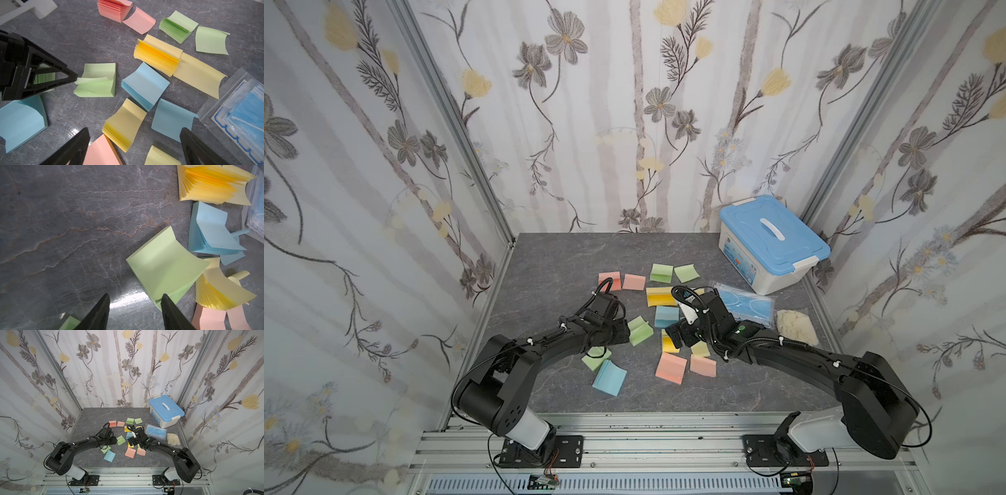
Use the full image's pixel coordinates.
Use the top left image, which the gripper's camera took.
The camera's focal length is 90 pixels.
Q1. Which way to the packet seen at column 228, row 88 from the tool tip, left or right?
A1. right

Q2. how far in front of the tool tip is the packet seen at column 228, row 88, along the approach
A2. 4.8 in

